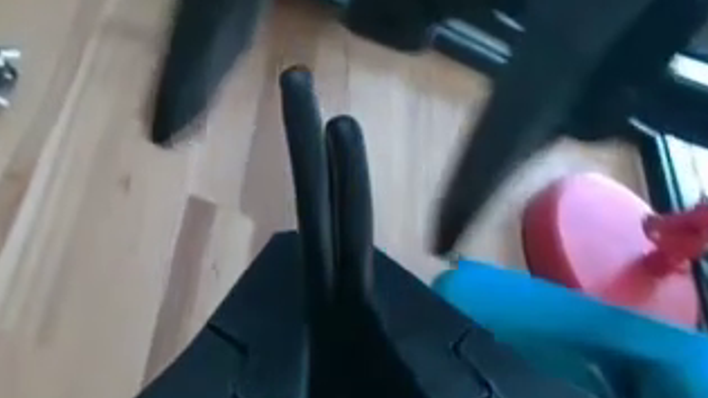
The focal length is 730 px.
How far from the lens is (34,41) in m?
0.424

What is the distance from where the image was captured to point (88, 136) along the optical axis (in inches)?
16.38

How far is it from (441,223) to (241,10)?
0.169 feet

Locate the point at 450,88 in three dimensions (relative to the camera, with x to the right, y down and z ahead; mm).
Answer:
(78, -92, 613)

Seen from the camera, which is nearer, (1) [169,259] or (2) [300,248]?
(2) [300,248]

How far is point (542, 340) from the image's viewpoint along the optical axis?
0.509 meters

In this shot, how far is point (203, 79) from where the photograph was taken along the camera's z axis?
0.362ft

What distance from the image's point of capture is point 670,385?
1.819 feet

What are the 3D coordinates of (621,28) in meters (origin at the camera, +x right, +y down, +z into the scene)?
(0.045, -0.029, 0.127)

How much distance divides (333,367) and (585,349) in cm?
46.5

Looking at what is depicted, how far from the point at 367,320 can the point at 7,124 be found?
0.372m

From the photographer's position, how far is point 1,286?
1.154 feet

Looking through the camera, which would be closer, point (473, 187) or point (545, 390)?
point (545, 390)

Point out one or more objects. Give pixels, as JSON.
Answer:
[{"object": "thin black USB cable", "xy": [304, 169]}]

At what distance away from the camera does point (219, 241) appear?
1.417ft

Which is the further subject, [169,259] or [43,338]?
[169,259]

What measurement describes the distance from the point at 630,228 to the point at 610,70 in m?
0.477

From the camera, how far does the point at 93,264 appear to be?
38.3cm
